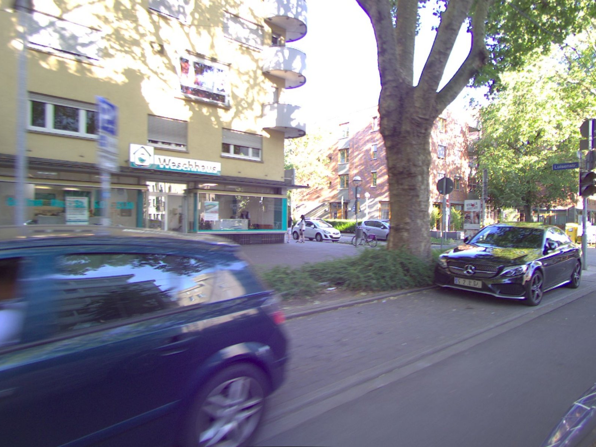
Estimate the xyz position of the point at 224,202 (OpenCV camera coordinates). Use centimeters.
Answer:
(-460, -124, 2296)

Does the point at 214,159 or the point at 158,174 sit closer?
the point at 158,174

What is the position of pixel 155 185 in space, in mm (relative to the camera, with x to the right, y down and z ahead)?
(-7439, -1897, 19018)

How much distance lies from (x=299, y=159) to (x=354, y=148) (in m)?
6.82

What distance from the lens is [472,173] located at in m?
45.9

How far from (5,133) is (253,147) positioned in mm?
10256

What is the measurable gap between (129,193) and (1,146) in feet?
21.7

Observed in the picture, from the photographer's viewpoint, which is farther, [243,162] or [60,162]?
[243,162]

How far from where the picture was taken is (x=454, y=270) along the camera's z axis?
728cm

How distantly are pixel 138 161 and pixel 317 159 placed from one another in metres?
28.8

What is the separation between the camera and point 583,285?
863cm

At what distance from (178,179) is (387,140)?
432 inches

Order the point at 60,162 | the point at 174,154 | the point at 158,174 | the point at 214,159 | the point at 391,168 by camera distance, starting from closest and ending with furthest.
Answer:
the point at 391,168 → the point at 60,162 → the point at 158,174 → the point at 174,154 → the point at 214,159

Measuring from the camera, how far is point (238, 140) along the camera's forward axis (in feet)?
59.3

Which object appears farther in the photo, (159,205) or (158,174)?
(159,205)

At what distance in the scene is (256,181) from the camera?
57.7 ft

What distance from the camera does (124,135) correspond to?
14.6 metres

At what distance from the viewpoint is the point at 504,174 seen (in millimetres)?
46801

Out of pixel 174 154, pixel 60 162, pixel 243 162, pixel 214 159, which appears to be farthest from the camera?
pixel 243 162

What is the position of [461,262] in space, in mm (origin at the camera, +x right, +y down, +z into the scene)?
(3185, 719, 7295)

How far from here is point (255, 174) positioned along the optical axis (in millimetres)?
18659

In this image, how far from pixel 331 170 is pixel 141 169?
29.2 metres

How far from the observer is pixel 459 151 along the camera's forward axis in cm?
4399
